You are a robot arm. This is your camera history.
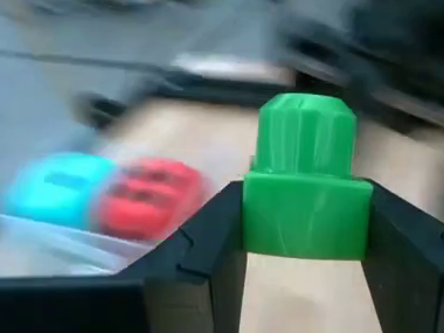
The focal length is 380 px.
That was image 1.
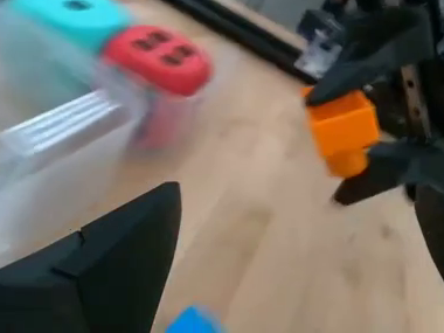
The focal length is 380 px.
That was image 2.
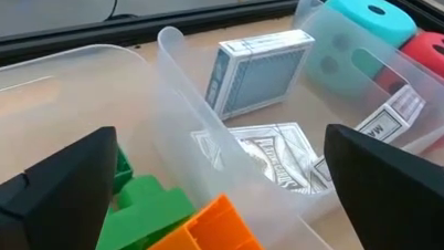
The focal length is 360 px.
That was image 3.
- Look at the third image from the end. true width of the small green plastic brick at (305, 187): 2.9 cm
